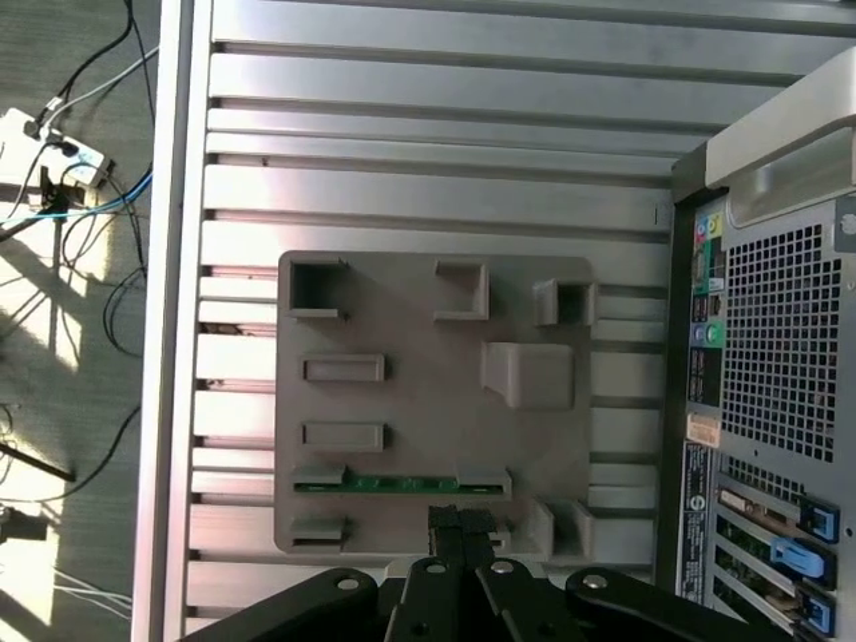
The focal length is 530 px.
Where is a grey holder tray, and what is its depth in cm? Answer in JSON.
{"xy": [435, 373], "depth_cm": 36.5}
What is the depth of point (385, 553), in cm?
36.5
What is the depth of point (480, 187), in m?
0.374
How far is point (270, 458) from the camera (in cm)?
36.9
